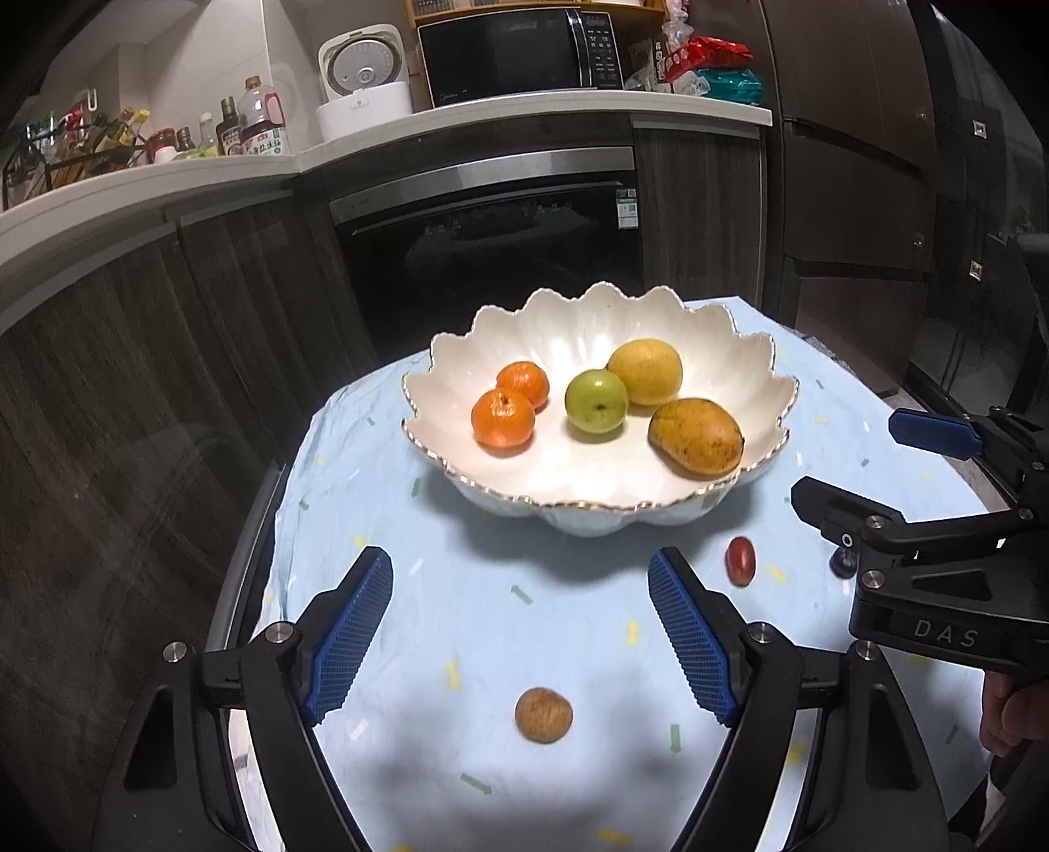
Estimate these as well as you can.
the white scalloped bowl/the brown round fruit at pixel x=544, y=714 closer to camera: brown round fruit
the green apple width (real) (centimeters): 4.7
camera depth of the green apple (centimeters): 28.2
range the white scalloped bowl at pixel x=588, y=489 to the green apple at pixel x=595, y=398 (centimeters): 6.6
